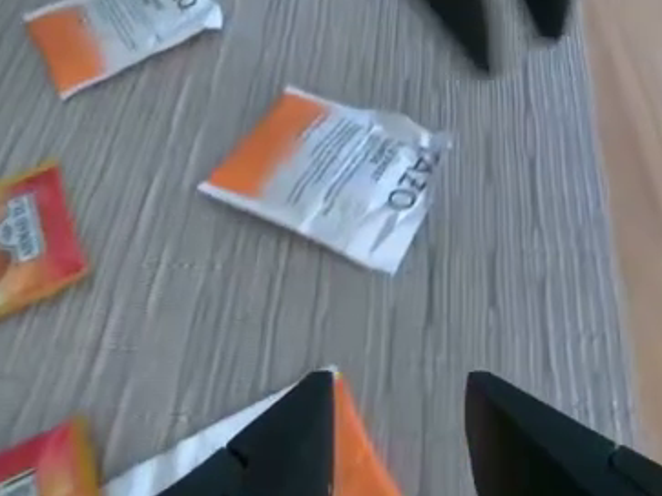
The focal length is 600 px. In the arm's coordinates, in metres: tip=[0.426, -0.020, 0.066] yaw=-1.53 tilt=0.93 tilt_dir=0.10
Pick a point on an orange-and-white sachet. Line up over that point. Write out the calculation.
Orange-and-white sachet: at (352, 495)
Spot straight below the gripper: (411, 494)
Gap right in the picture ≈ -0.017 m
Gap up in the picture ≈ 0.000 m
Picture right, in the arm's axes = (cos(yaw), sin(yaw)) = (cos(-1.53), sin(-1.53)) = (0.041, -0.999)
Picture up, in the arm's axes = (-sin(yaw), cos(yaw)) = (0.999, 0.041)
Move = gap right × picture right + gap up × picture up = -0.017 × (0.041, -0.999) + 0.000 × (0.999, 0.041) = (-0.001, 0.017) m
Goal = tip + move = (0.426, -0.020) + (-0.001, 0.017) = (0.425, -0.003) m
Length of the move = √((-0.001)² + 0.017²) = 0.017 m
Lined up already (within 0.02 m)? 0.017 < 0.02, so yes
